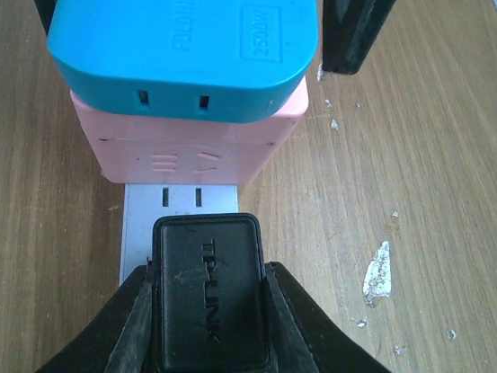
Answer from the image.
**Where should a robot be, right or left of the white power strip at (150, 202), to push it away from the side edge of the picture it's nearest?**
Left.

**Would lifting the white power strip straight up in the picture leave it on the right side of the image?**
No.

